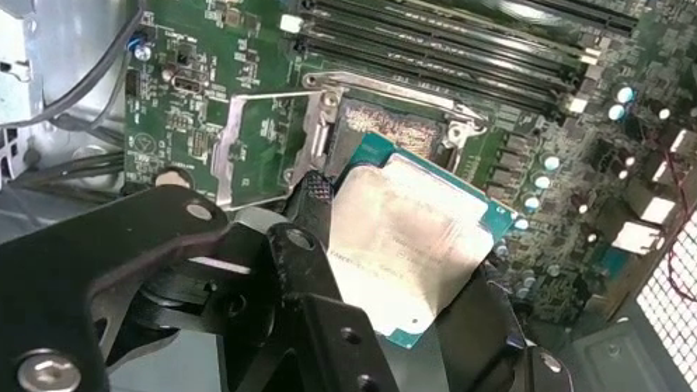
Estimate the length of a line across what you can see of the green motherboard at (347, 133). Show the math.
Actual size ≈ 29.2 cm
Opposite edges: (126, 133), (657, 133)
Size in the image = 657 − 126 = 531 px
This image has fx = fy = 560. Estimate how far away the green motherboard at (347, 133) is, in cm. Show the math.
Depth = focal length × actual size / size in the image = 560 × 29.2 / 531 = 30.8 cm
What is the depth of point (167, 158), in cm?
31.9
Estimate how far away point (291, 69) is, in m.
0.289
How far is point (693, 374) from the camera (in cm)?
26.9
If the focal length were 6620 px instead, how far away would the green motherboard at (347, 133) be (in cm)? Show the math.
Depth = focal length × actual size / size in the image = 6620 × 29.2 / 531 = 364.0 cm
